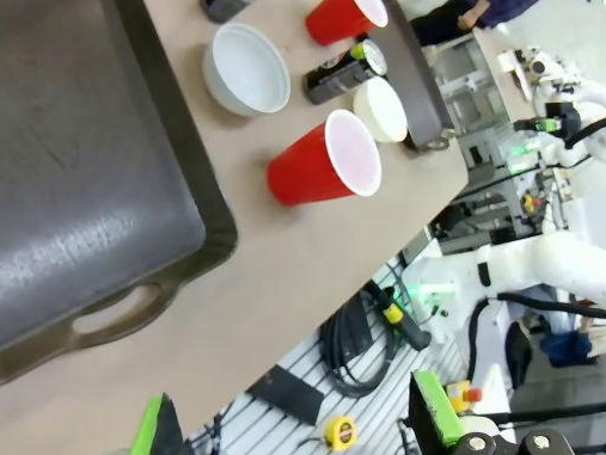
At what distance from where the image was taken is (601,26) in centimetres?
358.8

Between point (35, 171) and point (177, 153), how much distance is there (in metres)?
0.145

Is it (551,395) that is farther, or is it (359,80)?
(551,395)

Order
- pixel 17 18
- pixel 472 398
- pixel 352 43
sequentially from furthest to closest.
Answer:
pixel 472 398, pixel 352 43, pixel 17 18

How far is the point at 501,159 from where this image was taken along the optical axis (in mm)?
2383

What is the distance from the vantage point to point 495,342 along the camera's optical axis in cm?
128.2

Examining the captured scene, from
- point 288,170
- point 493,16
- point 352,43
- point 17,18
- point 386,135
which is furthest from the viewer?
point 493,16

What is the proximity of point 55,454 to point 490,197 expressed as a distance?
9.096 ft

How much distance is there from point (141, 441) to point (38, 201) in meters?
0.264

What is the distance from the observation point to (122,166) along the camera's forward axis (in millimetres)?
359

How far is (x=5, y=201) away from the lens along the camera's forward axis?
0.272 meters

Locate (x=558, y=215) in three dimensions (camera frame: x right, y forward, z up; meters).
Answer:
(1.705, 2.544, 0.078)

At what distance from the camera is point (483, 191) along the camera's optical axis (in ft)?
8.694

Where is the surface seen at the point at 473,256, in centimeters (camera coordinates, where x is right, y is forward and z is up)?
(39.6, 95.0, -6.6)

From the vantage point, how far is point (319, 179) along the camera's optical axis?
452mm

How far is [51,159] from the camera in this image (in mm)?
308

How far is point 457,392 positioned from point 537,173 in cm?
207.0

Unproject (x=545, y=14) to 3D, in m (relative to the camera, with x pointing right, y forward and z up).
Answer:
(2.696, 3.832, 2.303)

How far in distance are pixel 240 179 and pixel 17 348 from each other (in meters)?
0.291

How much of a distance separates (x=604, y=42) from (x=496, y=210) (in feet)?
10.123

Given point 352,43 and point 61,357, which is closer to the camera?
point 61,357

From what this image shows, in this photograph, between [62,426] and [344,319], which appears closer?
[62,426]

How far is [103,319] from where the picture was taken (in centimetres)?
31.2
